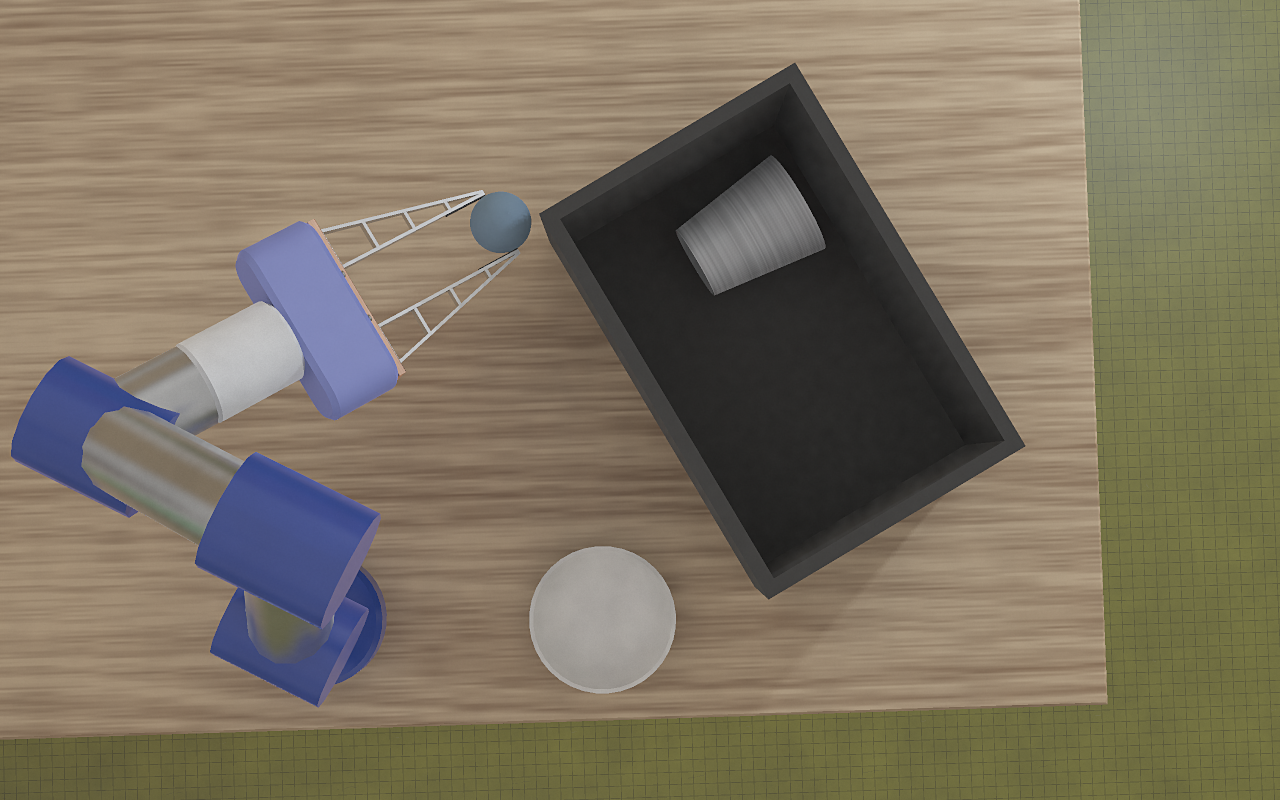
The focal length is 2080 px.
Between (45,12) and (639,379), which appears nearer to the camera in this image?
(639,379)

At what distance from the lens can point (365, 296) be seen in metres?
1.564

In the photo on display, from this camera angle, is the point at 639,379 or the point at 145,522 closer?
the point at 639,379

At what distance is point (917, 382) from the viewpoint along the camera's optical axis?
1.559 metres

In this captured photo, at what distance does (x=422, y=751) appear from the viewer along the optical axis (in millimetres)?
2284

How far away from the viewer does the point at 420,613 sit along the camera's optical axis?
1.555m

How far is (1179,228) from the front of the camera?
2307 mm

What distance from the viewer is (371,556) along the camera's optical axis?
5.108ft

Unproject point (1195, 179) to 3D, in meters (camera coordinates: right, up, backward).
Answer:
(0.616, 0.244, -2.309)

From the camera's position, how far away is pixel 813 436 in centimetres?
155.8

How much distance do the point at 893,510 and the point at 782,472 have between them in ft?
0.591

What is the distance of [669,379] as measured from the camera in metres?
1.559

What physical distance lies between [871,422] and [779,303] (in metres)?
0.113

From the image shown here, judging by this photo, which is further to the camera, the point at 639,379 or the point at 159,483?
the point at 639,379

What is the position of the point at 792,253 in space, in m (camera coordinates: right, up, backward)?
(0.110, 0.106, -1.506)

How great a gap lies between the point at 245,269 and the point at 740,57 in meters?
0.425

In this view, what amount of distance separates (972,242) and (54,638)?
748 mm
